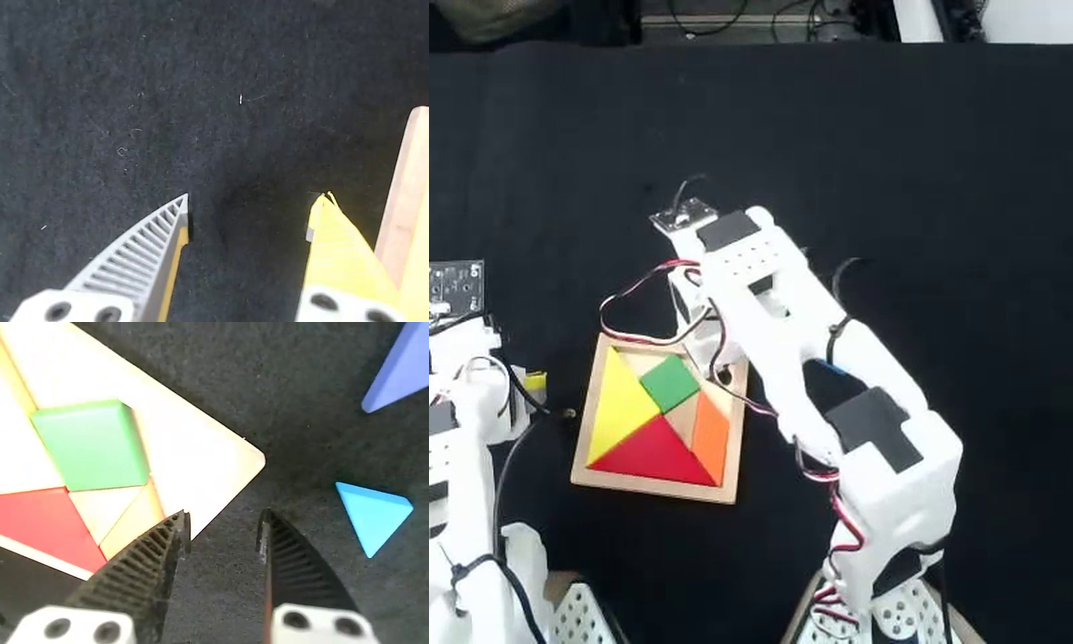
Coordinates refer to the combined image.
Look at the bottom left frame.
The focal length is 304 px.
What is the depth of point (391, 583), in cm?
18.2
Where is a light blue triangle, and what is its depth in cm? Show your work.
Position in the image: (372, 513)
Endpoints: (350, 521), (405, 498)
Apparent size = √((405 − 350)² + (521 − 498)²) = 60 px
True size ≈ 2.6 cm
Depth = focal length × true size ÷ apparent size = 304 × 2.6 ÷ 60 = 13.2 cm
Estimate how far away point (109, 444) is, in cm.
12.2
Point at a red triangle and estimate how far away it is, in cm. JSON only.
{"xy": [40, 524], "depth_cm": 15.2}
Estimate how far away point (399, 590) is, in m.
0.187
